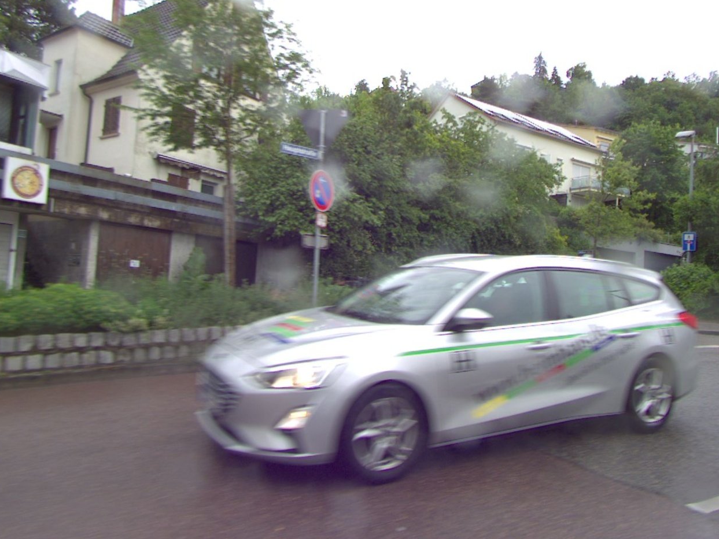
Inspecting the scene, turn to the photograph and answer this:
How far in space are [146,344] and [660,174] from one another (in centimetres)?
5462

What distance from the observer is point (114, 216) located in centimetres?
1692

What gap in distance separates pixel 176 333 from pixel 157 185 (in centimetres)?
1249

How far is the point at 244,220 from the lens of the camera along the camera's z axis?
21.5 m

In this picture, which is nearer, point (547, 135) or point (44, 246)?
point (44, 246)

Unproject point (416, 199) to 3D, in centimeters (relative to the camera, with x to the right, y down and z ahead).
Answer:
(269, -321, 2699)

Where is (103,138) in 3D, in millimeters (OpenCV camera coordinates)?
(-9770, -4811, 21398)

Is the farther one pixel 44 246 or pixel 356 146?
pixel 356 146

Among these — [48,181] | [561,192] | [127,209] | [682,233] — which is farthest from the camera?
[561,192]

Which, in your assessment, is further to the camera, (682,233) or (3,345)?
(682,233)

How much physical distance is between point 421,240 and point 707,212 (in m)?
10.3

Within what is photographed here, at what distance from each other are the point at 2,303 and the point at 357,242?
1669 cm

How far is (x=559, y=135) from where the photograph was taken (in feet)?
164

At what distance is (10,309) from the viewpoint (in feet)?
19.1

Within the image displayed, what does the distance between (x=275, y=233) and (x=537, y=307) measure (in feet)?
60.6

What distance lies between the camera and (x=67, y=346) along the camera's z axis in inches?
238

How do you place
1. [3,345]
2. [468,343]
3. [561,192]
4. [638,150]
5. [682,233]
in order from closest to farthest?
[468,343]
[3,345]
[682,233]
[561,192]
[638,150]

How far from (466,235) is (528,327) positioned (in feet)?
69.4

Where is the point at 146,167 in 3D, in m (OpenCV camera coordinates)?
(-7.88, -3.63, 20.80)

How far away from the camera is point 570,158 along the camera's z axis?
50.9m

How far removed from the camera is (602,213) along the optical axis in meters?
34.1

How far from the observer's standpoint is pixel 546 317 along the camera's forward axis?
4.63m

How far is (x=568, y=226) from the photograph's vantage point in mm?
38626
